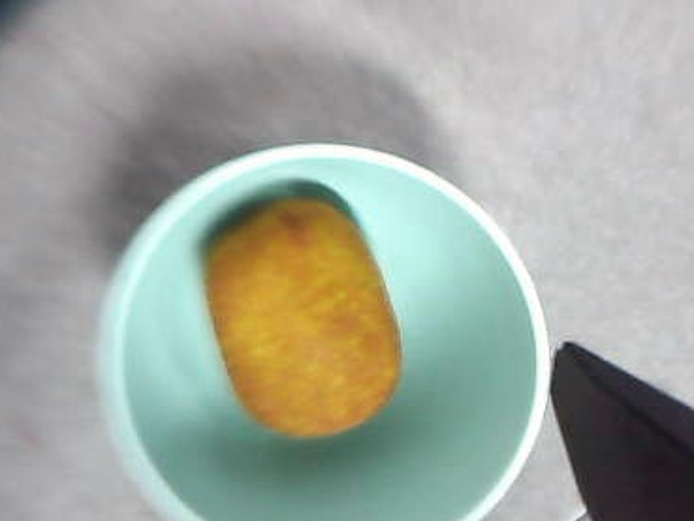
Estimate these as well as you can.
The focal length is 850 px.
sideways + vertical offset from gripper axis to the mint-teal bowl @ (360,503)
[a] left: 3.5 centimetres and up: 11.8 centimetres
[b] right: 3.5 centimetres and up: 11.8 centimetres
[c] left: 3.5 centimetres and down: 11.8 centimetres
[d] right: 3.5 centimetres and down: 11.8 centimetres
=> d
lateral offset of the orange-brown fruit from the gripper fingers in centimeters?
=> Right: 1.5 centimetres
From the fingertips, how far forward (along the gripper axis) is the orange-brown fruit?
[a] 11.8 centimetres
[b] 25.7 centimetres
=> a
Along the approach axis, how far is the mint-teal bowl ahead of the jaws?
[a] 5.4 centimetres
[b] 10.5 centimetres
[c] 40.3 centimetres
[d] 20.6 centimetres
=> b
